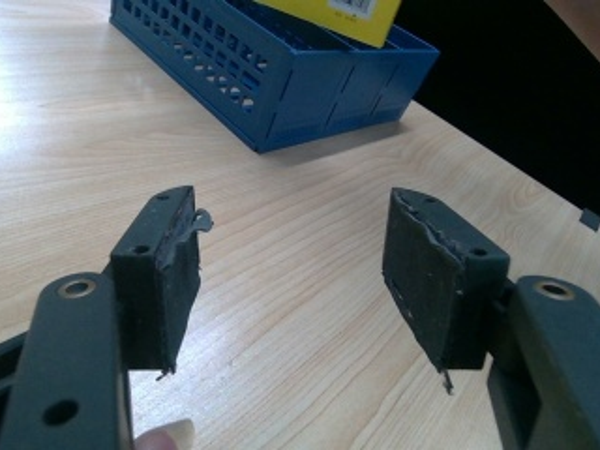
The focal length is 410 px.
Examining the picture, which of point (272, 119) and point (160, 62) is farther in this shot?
point (160, 62)

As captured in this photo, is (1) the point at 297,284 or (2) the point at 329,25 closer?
(1) the point at 297,284

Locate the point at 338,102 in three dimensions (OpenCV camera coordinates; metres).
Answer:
(0.034, -0.113, 0.378)

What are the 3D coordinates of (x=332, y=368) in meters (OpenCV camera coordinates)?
(0.017, 0.076, 0.218)

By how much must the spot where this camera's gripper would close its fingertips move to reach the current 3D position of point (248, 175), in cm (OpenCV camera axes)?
(-3.6, -3.4, 20.7)

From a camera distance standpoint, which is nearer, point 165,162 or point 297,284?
point 297,284

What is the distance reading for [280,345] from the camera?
215mm

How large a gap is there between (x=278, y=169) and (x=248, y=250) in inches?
3.98

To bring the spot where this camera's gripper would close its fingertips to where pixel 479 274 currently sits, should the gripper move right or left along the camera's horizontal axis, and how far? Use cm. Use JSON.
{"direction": "right", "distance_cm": 3.8}

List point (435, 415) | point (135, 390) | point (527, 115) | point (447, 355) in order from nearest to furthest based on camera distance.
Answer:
point (447, 355) → point (135, 390) → point (435, 415) → point (527, 115)

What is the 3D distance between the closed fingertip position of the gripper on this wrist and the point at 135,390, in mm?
120

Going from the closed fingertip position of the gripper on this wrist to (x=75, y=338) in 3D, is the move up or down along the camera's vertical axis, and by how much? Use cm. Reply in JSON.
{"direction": "down", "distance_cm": 2.2}

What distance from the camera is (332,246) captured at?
11.47 inches

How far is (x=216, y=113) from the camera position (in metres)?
0.357

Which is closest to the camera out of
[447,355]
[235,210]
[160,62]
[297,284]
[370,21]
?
[447,355]

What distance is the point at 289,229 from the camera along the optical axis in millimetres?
286

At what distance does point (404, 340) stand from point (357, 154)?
0.683 feet

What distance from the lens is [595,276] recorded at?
15.79 inches

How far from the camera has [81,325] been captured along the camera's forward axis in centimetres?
6.3

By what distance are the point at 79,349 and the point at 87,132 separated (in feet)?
0.877

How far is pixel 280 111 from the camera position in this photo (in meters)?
0.322

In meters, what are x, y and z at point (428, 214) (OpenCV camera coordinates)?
(0.029, -0.002, 0.096)

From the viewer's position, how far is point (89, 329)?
6.2 cm

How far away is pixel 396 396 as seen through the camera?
0.723 feet

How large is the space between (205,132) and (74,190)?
0.424ft

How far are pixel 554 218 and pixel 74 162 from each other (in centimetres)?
47.4

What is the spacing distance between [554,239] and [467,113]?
37.8 cm
